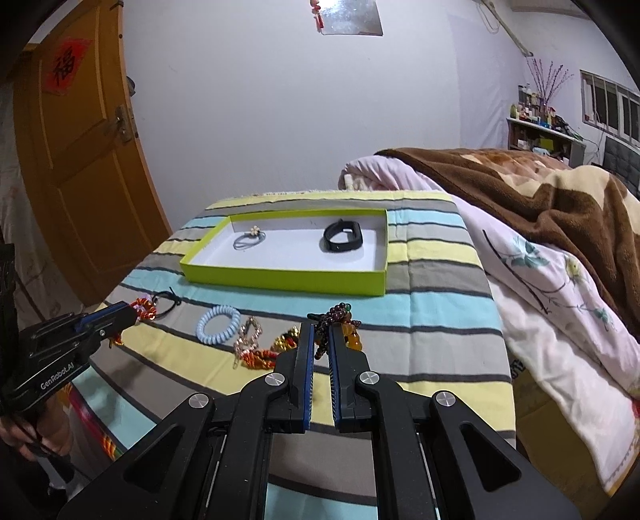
Question: If you measured straight from the point at column 271, row 93 to the point at column 332, row 257 with a ruler, what would you get? [inches]
Answer: 48.2

Question: What distance separates the point at column 146, row 127 from the camera? [inches]
Answer: 38.2

Question: Depth reading at the point at column 163, row 120? [inches]
Answer: 38.7

Question: Does the point at column 337, row 62 sit beyond the 30 inches mark from the camera? (Y/N)
Answer: Y.

Question: I'd like the distance from the camera to the point at column 371, row 288. [inches]
Answer: 9.9

Question: Quick one: the point at column 271, row 93 or the point at column 367, row 135, which is farther out from the camera?
Answer: point at column 367, row 135

Question: Work out how far the point at column 367, row 135 is from the point at column 146, row 127. [inches]
Answer: 52.1

